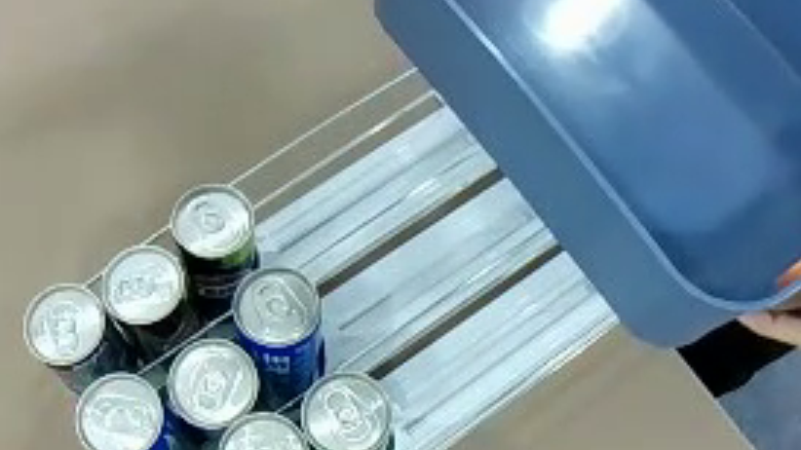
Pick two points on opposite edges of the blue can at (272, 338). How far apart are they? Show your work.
Physical size ≈ 4.6 cm
Endpoints: (242, 341), (321, 335)
Apparent size = sqrt((321 - 242)^2 + (341 - 335)^2) = 79 px
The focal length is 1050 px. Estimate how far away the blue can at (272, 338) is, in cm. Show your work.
Depth = focal length * physical size / apparent size = 1050 * 4.6 / 79 = 61.1 cm
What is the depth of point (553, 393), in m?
0.750
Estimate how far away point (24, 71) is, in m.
0.818
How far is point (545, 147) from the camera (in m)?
0.472
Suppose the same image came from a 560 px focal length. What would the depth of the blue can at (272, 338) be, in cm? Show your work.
Depth = focal length * physical size / apparent size = 560 * 4.6 / 79 = 32.6 cm
